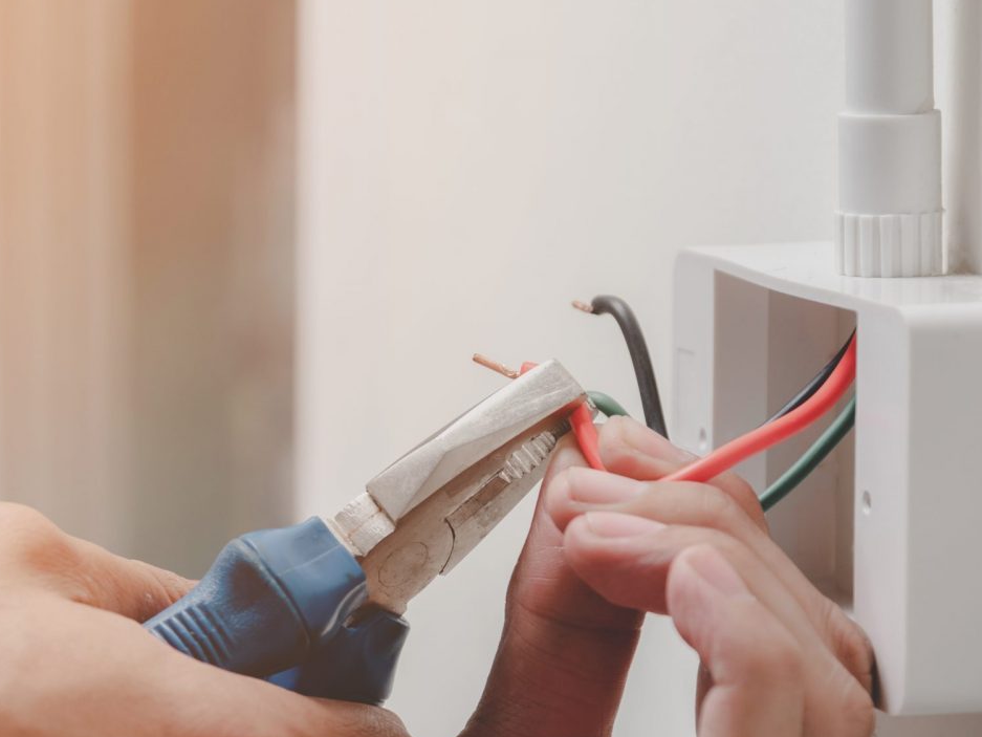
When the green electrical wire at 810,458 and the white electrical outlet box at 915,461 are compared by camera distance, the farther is the green electrical wire.
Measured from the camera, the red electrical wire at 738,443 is 17.0 inches away.
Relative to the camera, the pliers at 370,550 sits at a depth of 16.9 inches.
